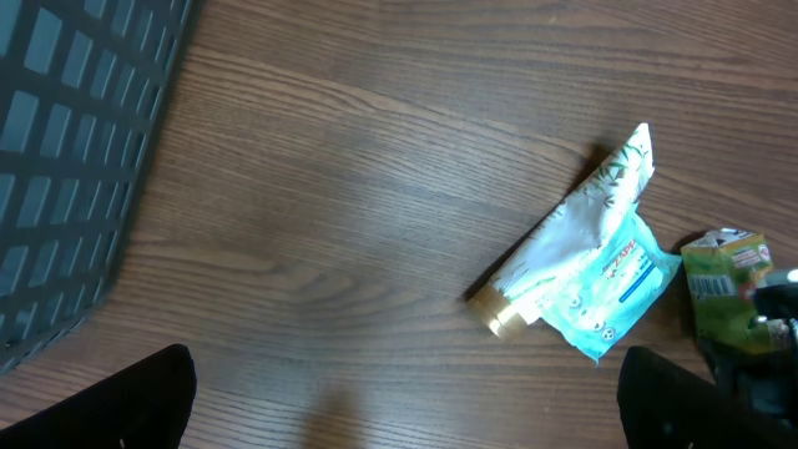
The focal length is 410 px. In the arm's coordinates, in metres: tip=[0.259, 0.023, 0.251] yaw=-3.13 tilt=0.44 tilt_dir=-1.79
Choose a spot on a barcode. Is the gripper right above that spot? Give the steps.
Barcode: at (711, 286)
Where the gripper would land: (367, 257)
Offset right in the picture ≈ 0.297 m
Offset up in the picture ≈ -0.022 m
Picture right, in the arm's axes = (cos(yaw), sin(yaw)) = (cos(-3.13), sin(-3.13)) = (-1.000, -0.012)
Picture up, in the arm's axes = (-sin(yaw), cos(yaw)) = (0.012, -1.000)
Move = offset right * picture right + offset up * picture up = 0.297 * (-1.000, -0.012) + (-0.022) * (0.012, -1.000) = (-0.297, 0.018) m
New position = tip + move = (0.259, 0.023) + (-0.297, 0.018) = (-0.038, 0.041) m
Distance to move = sqrt((-0.297)^2 + 0.018^2) = 0.298 m
Lined up (within 0.02 m)? 0.298 >= 0.02, so no
